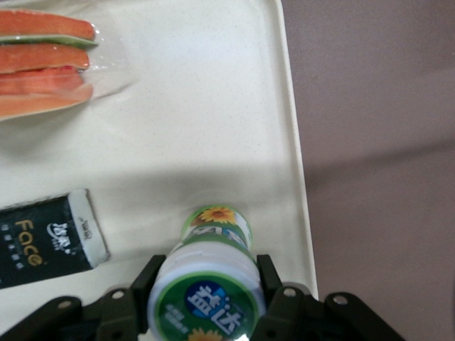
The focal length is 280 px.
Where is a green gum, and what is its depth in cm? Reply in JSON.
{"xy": [210, 266], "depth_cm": 11.4}
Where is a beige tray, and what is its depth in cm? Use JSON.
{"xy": [213, 128], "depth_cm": 19.1}
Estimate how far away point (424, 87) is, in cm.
18.6
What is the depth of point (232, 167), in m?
0.195
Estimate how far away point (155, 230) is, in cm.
20.4
